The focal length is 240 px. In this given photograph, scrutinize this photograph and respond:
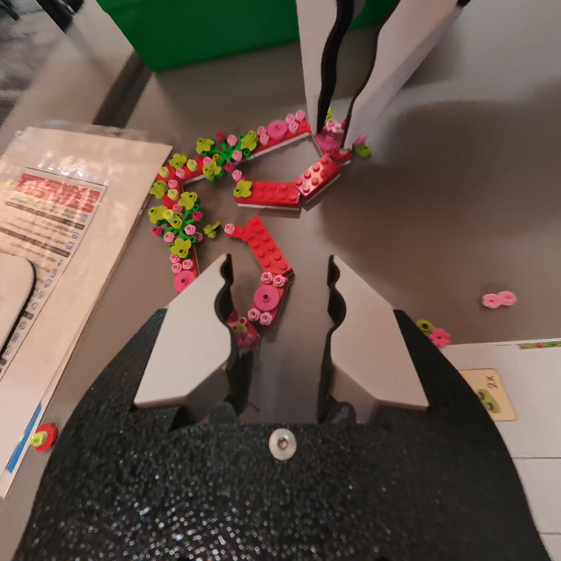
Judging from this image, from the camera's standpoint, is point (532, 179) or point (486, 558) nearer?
point (486, 558)

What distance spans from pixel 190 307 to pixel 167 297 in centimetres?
9.1

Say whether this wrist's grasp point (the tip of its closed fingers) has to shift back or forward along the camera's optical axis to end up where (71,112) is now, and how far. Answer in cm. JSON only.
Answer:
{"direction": "forward", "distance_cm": 11.1}

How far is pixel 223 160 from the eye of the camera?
0.603 feet

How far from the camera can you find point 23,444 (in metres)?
0.160

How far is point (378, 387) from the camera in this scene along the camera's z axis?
0.213 feet

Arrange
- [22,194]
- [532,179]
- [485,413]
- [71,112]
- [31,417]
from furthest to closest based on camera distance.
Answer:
[71,112]
[22,194]
[31,417]
[532,179]
[485,413]

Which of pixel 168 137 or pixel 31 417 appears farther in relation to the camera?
pixel 168 137

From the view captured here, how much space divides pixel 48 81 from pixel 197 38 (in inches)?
8.90

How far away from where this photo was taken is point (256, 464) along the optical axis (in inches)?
1.83

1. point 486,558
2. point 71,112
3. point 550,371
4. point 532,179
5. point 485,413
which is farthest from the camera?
point 71,112

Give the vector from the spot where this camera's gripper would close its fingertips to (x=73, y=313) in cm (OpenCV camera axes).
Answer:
(-16.1, 4.1, 3.1)

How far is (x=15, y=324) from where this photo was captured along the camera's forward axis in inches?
7.51

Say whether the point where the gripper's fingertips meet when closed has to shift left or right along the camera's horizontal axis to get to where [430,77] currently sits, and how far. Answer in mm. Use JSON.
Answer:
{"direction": "right", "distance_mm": 113}

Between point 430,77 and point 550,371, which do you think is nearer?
point 550,371

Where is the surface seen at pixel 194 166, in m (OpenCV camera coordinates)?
(-0.067, -0.089, 0.184)

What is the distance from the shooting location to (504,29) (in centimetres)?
17.6

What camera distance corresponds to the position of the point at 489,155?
15.2 centimetres

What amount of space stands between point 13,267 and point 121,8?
0.241 m

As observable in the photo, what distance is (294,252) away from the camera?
161mm

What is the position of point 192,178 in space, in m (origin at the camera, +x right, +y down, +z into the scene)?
(-0.072, -0.083, 0.192)

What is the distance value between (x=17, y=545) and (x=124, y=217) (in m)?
0.223

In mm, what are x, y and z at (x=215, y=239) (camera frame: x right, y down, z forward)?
(-49, -31, 177)

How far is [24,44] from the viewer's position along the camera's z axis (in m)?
2.124

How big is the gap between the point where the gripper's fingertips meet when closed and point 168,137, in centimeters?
16.5

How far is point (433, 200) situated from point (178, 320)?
164 millimetres

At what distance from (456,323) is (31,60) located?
11.384 ft
